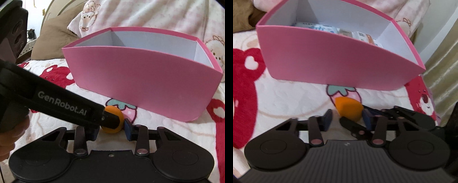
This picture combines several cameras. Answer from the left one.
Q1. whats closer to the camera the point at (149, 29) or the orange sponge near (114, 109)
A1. The orange sponge near (114, 109)

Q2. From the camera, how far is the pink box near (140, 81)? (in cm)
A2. Approx. 14.5cm

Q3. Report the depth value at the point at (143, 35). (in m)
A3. Approx. 0.264m

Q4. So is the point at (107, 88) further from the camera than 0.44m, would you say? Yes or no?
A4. No

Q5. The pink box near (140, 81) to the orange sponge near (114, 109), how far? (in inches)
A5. Approx. 2.1in

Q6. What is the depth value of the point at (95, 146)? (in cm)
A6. Approx. 14.2cm

